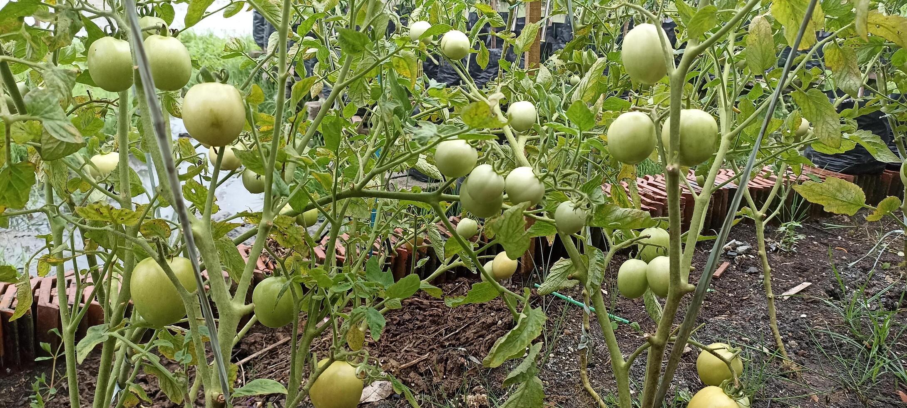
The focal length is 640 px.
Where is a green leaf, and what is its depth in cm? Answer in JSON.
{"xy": [833, 195], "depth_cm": 78.2}
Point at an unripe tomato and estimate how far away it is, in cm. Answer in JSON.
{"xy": [160, 290], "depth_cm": 57.8}
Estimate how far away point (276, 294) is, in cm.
63.2
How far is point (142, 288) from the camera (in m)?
0.576
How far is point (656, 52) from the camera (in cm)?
56.0
